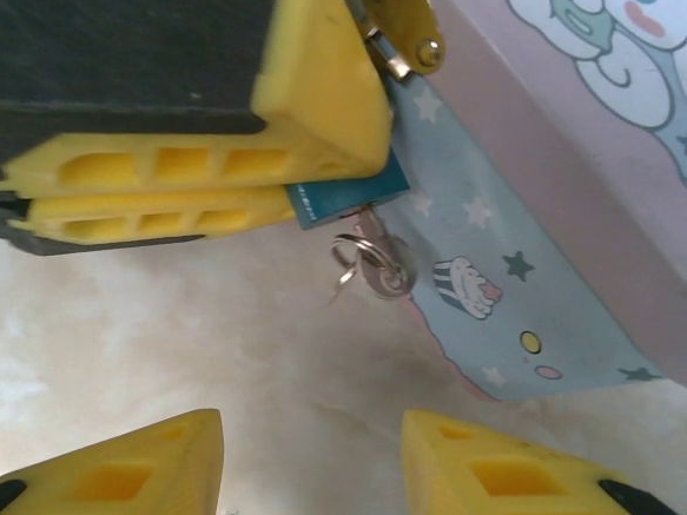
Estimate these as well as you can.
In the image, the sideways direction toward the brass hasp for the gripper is right.
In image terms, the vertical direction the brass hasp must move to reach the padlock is down.
